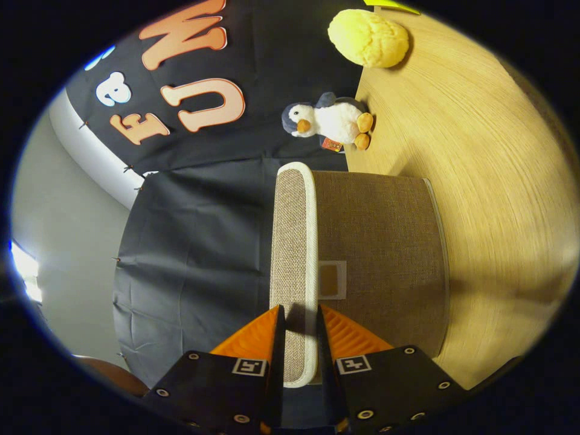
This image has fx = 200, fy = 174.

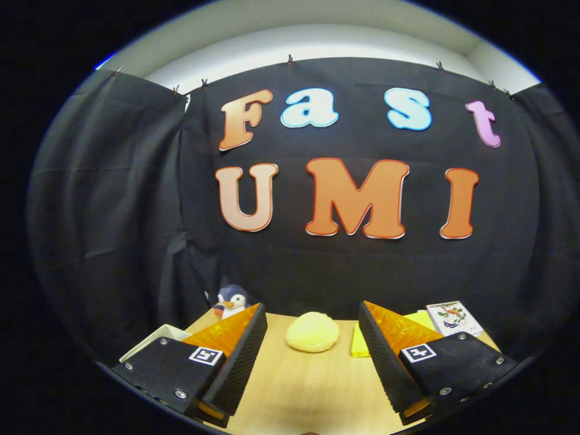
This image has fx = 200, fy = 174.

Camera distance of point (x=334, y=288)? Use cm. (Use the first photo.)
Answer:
16.5 cm, roughly.
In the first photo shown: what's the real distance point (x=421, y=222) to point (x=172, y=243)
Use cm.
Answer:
About 110.8 cm.
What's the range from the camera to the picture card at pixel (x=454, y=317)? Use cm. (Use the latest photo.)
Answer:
Close to 42.0 cm.
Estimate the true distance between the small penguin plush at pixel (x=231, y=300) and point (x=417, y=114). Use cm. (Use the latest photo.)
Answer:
107.7 cm or so.
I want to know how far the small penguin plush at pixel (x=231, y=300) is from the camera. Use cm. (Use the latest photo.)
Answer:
That's 59.3 cm.
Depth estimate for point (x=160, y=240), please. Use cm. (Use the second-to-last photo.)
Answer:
Close to 96.6 cm.
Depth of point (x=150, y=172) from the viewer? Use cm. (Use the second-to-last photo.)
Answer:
That's 122.1 cm.
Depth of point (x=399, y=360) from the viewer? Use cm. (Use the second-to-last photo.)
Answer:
Estimated at 5.5 cm.
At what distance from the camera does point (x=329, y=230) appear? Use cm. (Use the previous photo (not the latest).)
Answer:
Estimated at 18.8 cm.
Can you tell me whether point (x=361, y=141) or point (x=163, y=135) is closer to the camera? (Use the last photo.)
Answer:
Pretty sure it's point (x=361, y=141).
